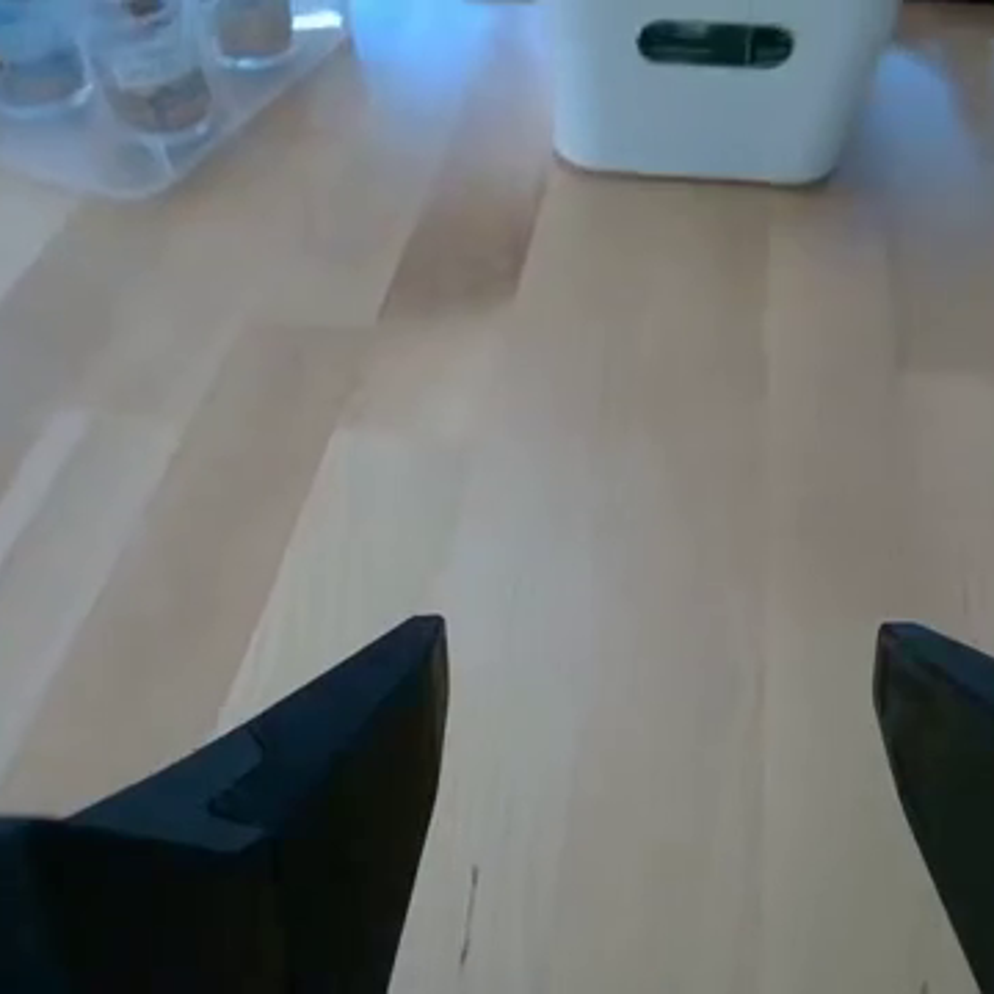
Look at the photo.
Question: What left-right shift would put the TCP in line with the jar at (153, 84)?
Answer: Left: 17.6 cm

